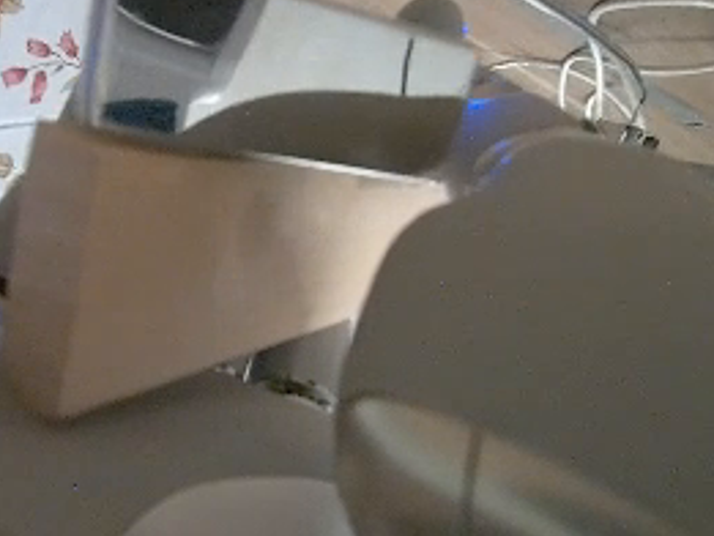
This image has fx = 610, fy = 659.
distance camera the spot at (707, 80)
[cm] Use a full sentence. From the viewpoint of this photo, the spot at (707, 80) is 52.3 centimetres away.
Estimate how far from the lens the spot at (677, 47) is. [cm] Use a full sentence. The spot at (677, 47) sits 46.5 centimetres from the camera.
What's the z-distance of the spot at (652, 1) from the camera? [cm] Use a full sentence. From the lens, the spot at (652, 1) is about 38.2 centimetres away.
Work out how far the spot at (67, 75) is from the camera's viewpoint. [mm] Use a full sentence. From the lens, the spot at (67, 75) is about 473 millimetres away.
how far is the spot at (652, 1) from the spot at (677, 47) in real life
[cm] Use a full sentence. Going straight from the spot at (677, 47) to the spot at (652, 1) covers 9.6 centimetres.
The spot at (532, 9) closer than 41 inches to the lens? Yes.
